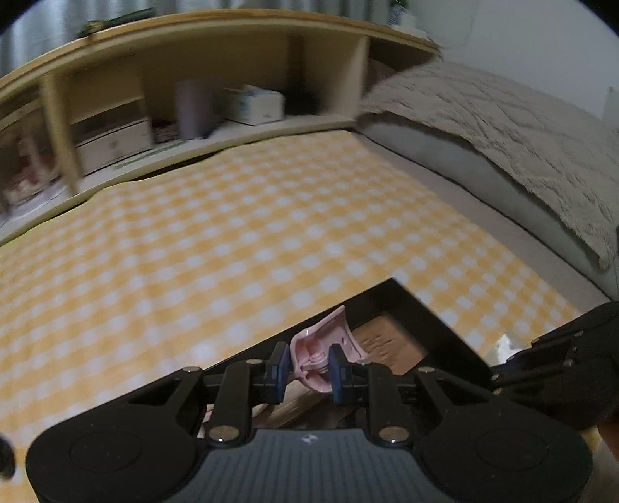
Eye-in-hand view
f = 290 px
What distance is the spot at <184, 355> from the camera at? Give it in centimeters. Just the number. 24.9
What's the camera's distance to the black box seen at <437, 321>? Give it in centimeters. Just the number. 21.7
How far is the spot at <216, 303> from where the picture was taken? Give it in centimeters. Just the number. 29.3
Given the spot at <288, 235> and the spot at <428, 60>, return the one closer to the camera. spot at <288, 235>
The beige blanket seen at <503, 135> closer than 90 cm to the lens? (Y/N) Y.
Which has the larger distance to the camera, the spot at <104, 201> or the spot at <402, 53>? spot at <402, 53>
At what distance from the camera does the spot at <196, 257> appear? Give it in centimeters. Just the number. 33.3
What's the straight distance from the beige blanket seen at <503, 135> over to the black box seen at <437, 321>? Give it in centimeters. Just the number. 43.3
